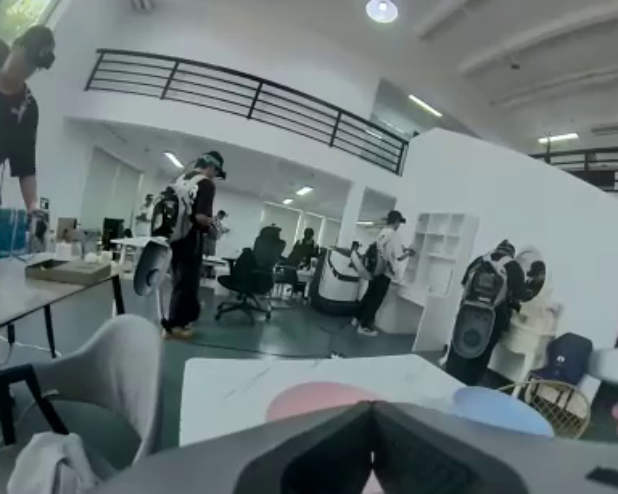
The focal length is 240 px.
point-to-point distance point (313, 330)–point (263, 87) (feet): 13.1
the blue plate camera depth (feet): 1.3
point (345, 327) depth (feet): 10.1
